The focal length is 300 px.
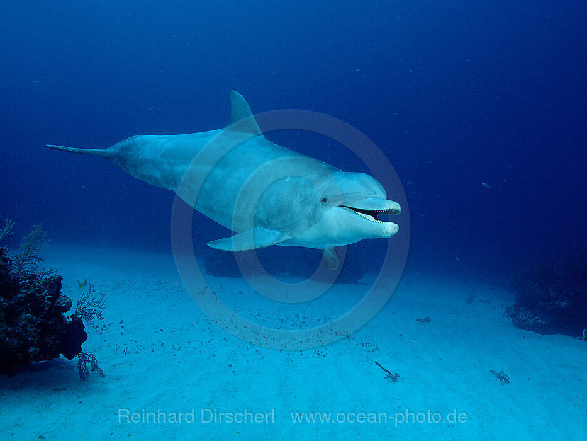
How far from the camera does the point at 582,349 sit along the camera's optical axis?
8.58 metres

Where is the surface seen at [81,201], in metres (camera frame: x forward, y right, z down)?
(59.13, -41.83, -3.67)

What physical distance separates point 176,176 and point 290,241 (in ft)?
8.05

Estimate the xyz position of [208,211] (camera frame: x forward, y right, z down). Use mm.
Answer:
(4843, -1371, -138)

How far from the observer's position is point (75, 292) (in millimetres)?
8790

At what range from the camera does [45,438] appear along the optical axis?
8.74ft

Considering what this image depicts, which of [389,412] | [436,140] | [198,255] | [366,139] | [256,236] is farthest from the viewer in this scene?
[436,140]

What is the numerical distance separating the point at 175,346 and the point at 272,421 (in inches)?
113

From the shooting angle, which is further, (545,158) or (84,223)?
(545,158)

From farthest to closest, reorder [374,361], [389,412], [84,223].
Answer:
[84,223] > [374,361] > [389,412]

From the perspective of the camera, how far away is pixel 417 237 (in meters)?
58.0

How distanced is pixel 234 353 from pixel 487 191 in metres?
83.0

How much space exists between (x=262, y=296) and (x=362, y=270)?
8.40m

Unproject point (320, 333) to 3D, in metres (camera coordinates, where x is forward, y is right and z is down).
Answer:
(7.67, 0.69, 2.88)

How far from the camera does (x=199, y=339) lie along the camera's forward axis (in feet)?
21.0

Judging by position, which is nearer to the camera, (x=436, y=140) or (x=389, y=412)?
(x=389, y=412)

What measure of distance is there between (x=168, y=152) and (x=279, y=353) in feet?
14.6

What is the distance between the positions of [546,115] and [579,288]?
180 feet

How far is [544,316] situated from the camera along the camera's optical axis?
10.7 m

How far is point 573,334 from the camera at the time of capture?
10.2 meters

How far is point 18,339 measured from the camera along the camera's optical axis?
10.6ft

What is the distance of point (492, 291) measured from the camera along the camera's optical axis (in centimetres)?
1978
